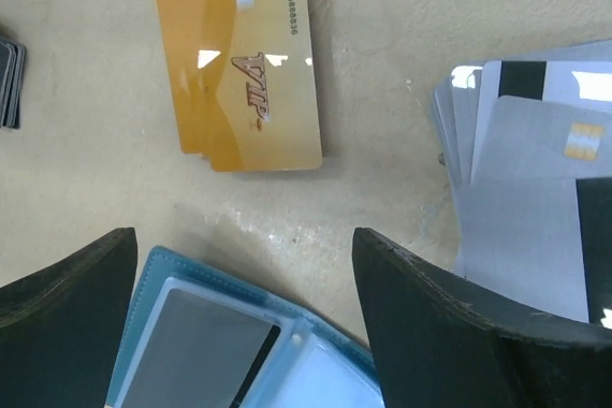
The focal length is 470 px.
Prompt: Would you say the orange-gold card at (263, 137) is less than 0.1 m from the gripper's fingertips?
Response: Yes

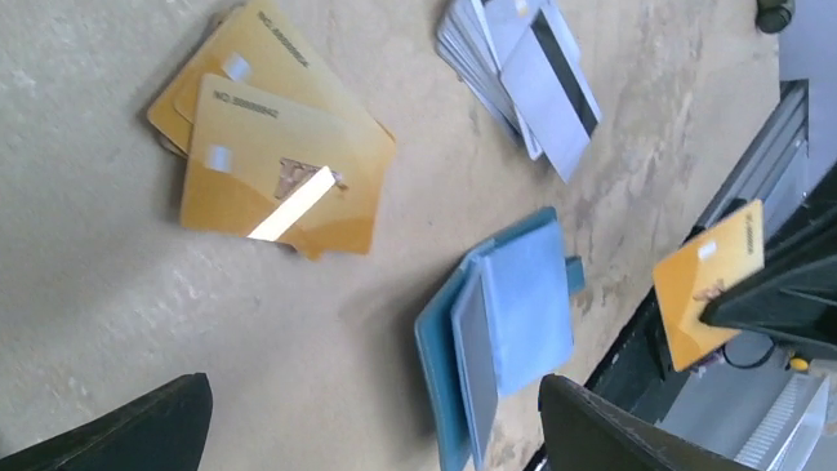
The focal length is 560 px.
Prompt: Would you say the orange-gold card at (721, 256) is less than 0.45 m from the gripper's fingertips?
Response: Yes

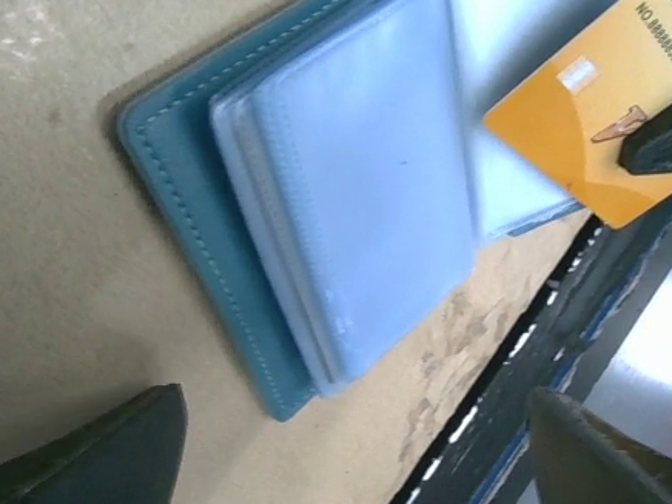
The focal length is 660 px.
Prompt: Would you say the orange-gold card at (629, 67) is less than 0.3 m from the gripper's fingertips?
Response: Yes

